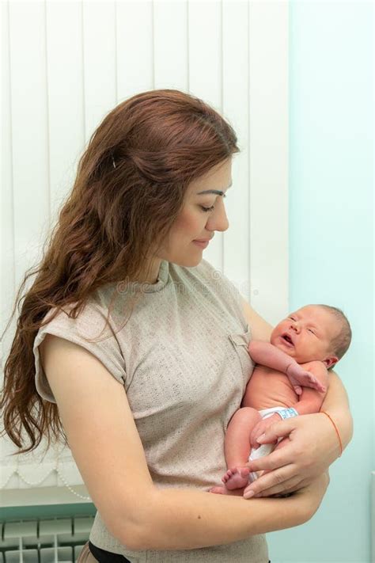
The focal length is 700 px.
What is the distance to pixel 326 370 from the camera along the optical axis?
1.71 m

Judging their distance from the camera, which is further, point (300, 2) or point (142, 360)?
point (300, 2)

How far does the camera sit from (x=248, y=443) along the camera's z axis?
4.85 ft

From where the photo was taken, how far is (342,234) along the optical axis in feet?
7.64

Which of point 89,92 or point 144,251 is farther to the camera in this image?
point 89,92

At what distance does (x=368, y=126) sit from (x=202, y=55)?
0.61 m

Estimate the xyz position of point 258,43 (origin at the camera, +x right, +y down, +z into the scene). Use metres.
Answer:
(0.22, -0.73, 2.15)

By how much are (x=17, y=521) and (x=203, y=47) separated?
1630 mm

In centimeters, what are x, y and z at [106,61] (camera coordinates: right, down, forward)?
(-24, -65, 208)

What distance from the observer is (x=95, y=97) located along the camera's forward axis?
208 cm

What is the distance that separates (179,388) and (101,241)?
0.33 metres

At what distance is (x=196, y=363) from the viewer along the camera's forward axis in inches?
56.3

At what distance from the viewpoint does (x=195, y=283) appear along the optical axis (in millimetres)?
1655

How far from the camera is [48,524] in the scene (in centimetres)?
230

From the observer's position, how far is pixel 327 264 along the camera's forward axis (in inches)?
91.6

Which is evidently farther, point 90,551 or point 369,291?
point 369,291

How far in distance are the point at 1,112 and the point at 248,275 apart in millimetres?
883

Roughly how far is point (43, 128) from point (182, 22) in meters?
0.53

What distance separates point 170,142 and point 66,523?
147cm

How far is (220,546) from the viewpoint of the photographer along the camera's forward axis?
1415mm

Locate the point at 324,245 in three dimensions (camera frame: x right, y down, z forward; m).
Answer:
(0.45, -0.12, 2.32)

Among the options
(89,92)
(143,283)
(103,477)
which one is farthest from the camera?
(89,92)

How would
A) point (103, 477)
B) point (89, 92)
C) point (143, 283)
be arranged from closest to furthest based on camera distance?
1. point (103, 477)
2. point (143, 283)
3. point (89, 92)
